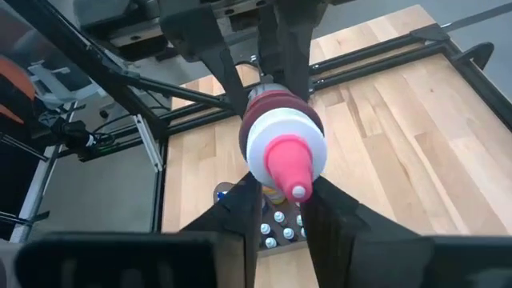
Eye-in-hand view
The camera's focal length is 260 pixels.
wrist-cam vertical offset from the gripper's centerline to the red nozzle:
up by 0.024 m
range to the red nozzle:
0.078 m
